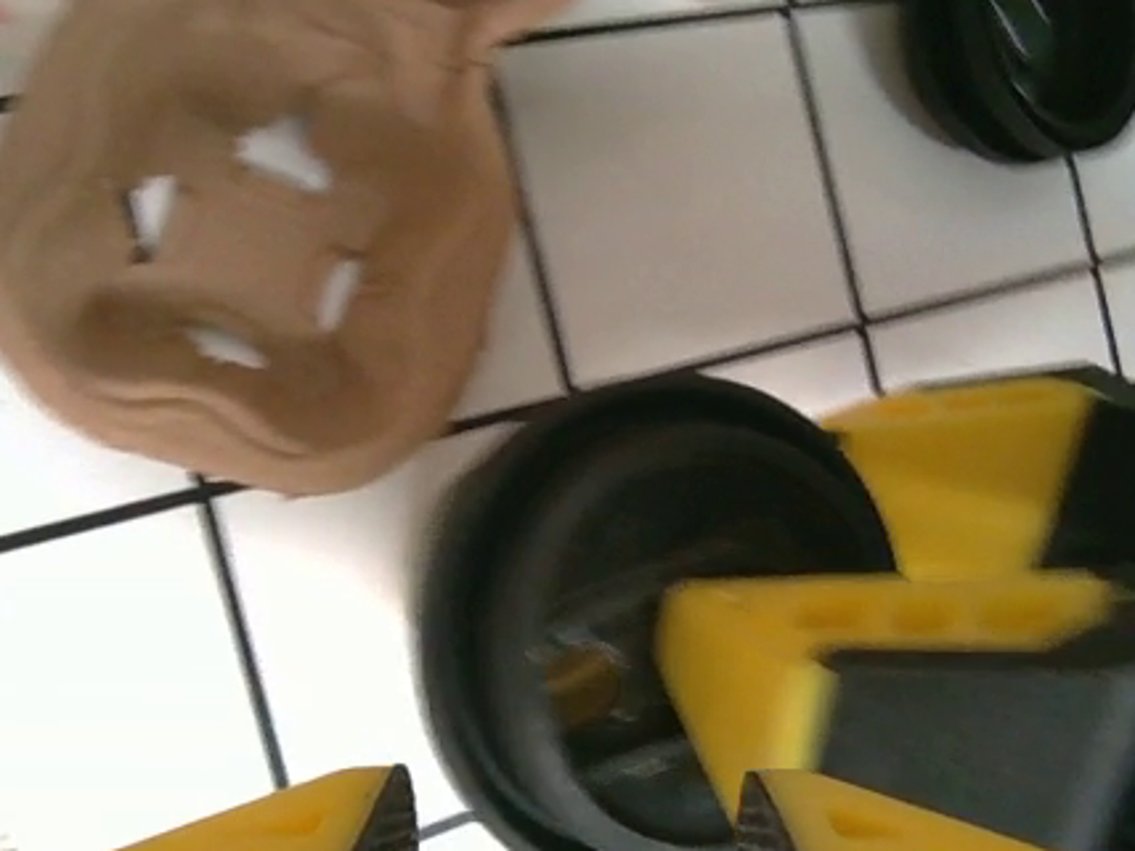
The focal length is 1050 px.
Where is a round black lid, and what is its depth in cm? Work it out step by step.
Position in the image: (529, 560)
Endpoints: (501, 840), (746, 388)
Size in the image = sqrt((746 - 501)**2 + (840 - 388)**2) = 514 px
Real size ~ 8.5 cm
Distance = focal length * real size / size in the image = 1050 * 8.5 / 514 = 17.4 cm
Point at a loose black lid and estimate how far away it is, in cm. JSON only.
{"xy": [1032, 1], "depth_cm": 32.4}
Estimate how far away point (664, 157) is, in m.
0.30
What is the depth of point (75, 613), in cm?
24.6
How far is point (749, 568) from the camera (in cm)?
17.2
